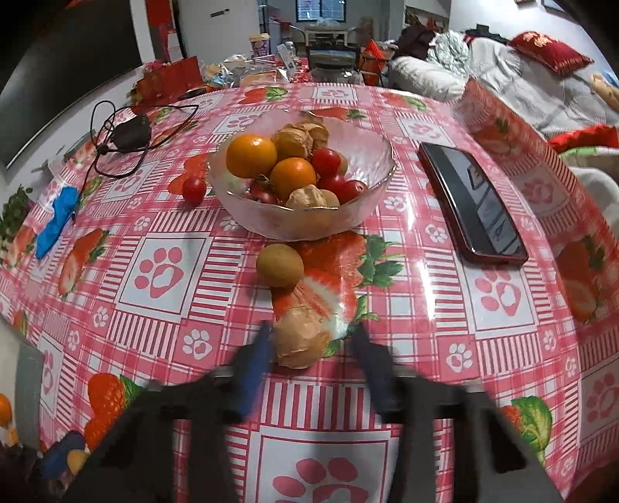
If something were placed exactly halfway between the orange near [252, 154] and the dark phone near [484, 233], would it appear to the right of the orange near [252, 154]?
Yes
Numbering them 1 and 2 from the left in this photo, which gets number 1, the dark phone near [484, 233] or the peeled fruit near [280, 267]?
The peeled fruit
